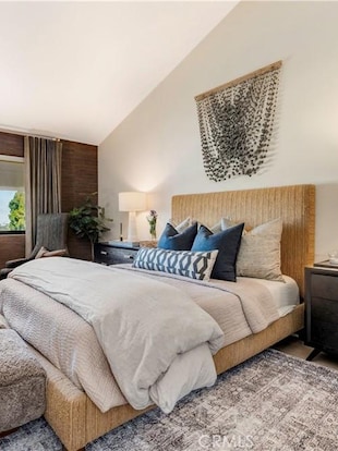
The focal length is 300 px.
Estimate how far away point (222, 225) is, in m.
2.99
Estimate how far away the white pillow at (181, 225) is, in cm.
339.1
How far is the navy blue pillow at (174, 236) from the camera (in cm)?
301.4
